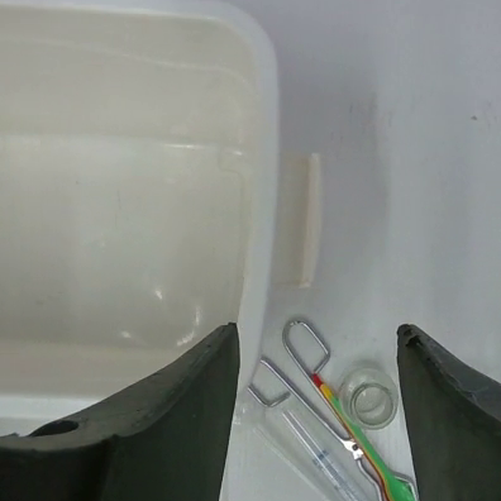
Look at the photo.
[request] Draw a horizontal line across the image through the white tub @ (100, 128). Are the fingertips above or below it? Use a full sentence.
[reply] The fingertips appear below the white tub @ (100, 128) in the image.
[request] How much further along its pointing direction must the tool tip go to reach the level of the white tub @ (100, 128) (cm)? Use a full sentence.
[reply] Along the tool axis, the white tub @ (100, 128) sits beyond the tool tip by 29.1 cm.
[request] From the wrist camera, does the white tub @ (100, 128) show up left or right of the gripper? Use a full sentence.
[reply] In this image, the white tub @ (100, 128) sits on the gripper's left.
